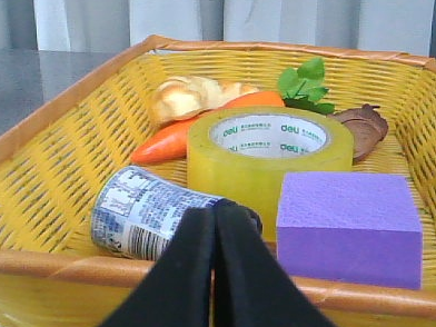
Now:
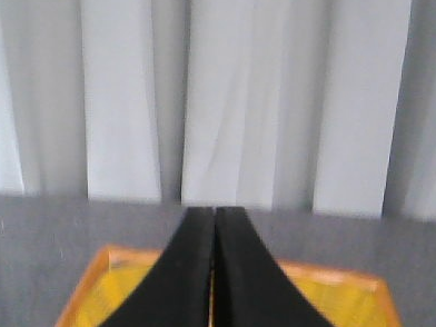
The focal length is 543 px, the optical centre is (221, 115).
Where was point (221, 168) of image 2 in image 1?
[263, 12]
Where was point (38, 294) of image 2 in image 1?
hidden
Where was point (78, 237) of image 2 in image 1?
hidden
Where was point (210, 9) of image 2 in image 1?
out of view
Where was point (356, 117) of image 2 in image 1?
out of view
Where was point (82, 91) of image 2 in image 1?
out of view
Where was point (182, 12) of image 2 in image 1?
out of view
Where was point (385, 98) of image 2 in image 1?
out of view
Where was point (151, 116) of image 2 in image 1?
out of view
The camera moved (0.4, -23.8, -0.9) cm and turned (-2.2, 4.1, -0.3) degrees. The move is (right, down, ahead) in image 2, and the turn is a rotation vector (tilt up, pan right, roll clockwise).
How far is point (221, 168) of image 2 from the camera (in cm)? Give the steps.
In image 1: (263, 12)
Lens distortion: small
Without the rotation = (263, 12) rotated by (2.2, -4.1, 0.3) degrees = (225, -9)
Disparity in y = -9 - 168 = -177 px
Pixels from centre = -9 - 115 = -124 px
Depth = (focal length * move down - pixels from centre * move ahead) / disparity = (543 * (-23.8) - (-124) * (-0.9)) / (-177) = (-12923.4 - 111.6) / (-177) = -13035 / (-177) = 73.6 cm
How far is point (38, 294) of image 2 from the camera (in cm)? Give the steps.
In image 1: hidden, so can't triangulate
Estimated depth ≈ 60.2 cm
